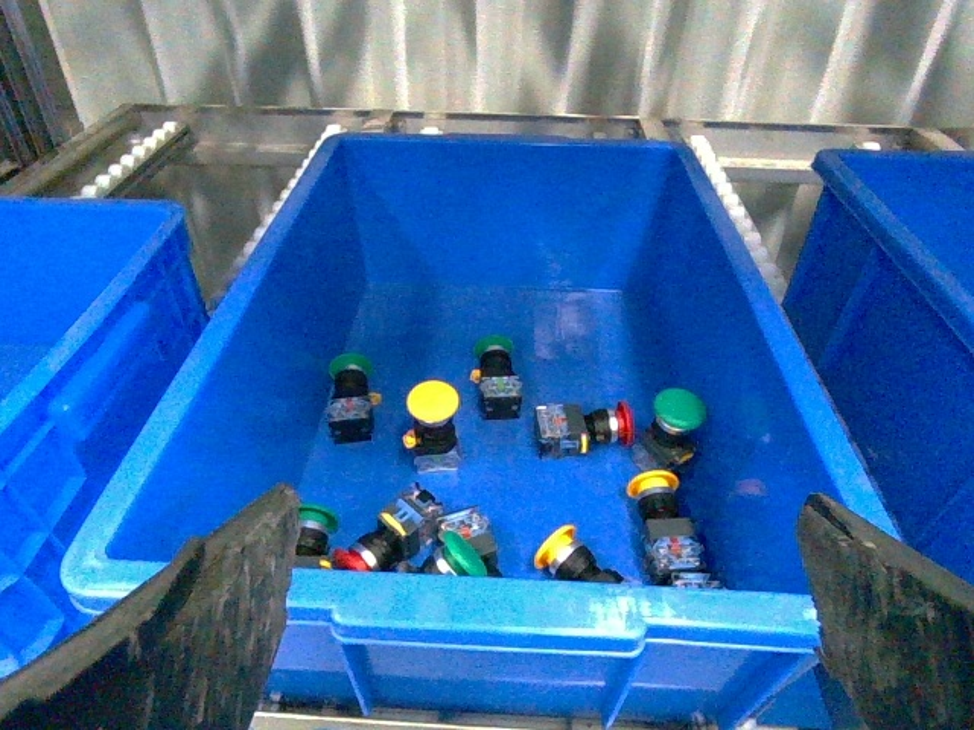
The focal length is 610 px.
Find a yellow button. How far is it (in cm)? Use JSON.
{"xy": [434, 399], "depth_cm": 48.4}
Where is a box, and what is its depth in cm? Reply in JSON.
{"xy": [880, 295], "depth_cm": 48.6}
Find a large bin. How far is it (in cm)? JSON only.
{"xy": [411, 247], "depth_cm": 67.3}
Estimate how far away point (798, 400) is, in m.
0.321
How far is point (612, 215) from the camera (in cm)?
64.0
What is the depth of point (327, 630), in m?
0.253
